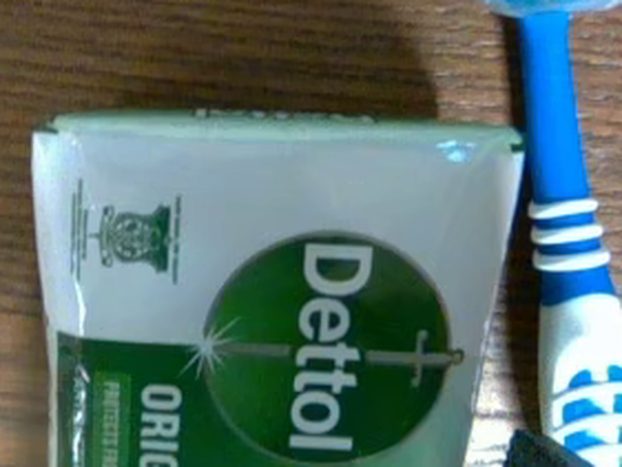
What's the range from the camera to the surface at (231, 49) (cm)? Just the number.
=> 10.4
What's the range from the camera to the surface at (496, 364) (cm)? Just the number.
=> 11.9
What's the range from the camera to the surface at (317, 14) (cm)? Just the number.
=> 10.5
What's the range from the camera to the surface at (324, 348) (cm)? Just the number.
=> 8.3
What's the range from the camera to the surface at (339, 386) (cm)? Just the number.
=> 8.4
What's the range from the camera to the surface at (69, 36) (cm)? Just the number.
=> 10.0
